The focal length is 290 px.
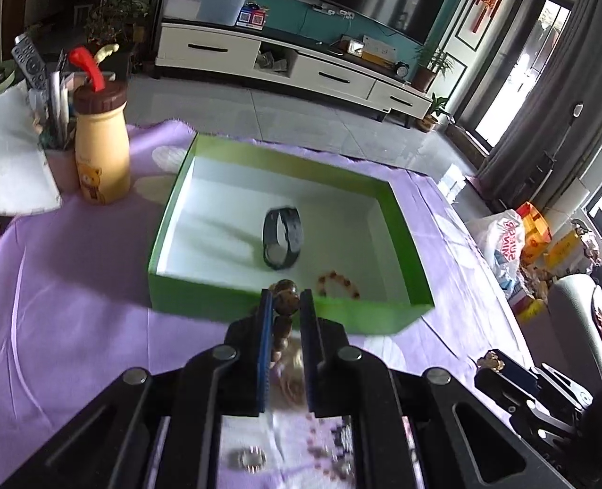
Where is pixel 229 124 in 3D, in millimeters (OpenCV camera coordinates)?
(-352, -595, 1329)

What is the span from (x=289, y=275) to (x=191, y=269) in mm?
111

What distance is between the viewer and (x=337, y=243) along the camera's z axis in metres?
0.391

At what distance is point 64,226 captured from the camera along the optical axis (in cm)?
25.1

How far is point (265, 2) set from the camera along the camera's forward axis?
4.601 ft

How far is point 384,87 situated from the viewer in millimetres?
1811

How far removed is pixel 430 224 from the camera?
0.521 m

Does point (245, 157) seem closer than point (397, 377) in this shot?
No

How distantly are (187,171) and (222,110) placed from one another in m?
1.283

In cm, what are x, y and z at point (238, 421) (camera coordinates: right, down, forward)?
(-5.1, 15.6, 21.5)

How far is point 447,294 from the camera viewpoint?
1.352ft

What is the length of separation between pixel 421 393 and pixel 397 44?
97.10 inches

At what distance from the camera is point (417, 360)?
31.8cm

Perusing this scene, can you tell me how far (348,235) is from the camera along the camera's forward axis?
411mm

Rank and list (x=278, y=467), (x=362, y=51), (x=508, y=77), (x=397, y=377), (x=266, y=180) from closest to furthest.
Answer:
1. (x=397, y=377)
2. (x=278, y=467)
3. (x=266, y=180)
4. (x=362, y=51)
5. (x=508, y=77)

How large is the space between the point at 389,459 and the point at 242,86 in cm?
197.2

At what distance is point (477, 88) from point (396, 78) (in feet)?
3.832

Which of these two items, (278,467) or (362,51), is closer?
(278,467)

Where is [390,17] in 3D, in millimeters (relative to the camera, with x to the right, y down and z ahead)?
(700, -1652, 1578)

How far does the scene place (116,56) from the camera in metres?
1.053

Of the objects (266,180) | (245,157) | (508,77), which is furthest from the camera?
(508,77)

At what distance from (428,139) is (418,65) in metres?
0.679

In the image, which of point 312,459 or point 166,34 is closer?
point 312,459
